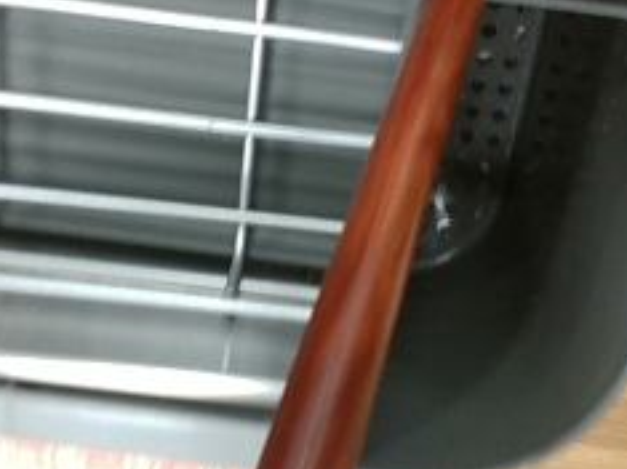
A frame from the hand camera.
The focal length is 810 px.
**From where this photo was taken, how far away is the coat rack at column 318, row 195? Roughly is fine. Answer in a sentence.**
I'd need a view that shows the coat rack, and this one doesn't.

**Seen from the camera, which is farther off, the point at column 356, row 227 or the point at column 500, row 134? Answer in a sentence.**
The farther one is the point at column 500, row 134.

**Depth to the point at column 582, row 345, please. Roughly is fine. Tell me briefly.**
Maybe 18 cm.

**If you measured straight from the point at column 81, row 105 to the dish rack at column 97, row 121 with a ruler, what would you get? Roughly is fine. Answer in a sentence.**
It's about 2 cm.

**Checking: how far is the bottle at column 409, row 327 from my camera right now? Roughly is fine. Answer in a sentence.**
I can't spot any bottle.

